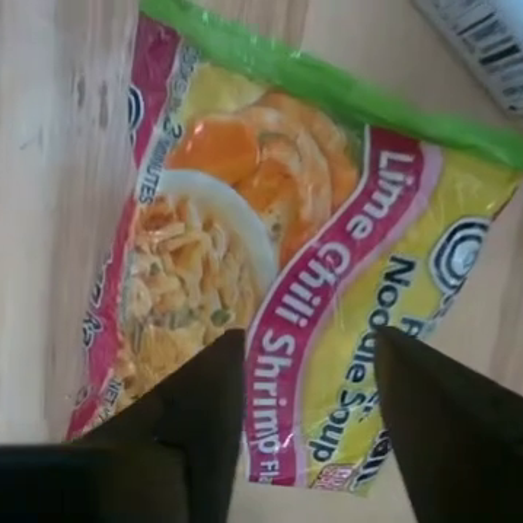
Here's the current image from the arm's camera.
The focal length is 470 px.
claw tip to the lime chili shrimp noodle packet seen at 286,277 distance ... 3.1 centimeters
